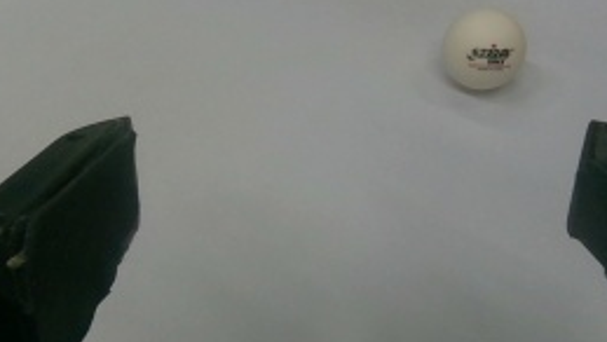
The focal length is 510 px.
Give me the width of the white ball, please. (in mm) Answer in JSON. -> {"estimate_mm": 38}
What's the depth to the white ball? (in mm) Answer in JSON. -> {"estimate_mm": 237}
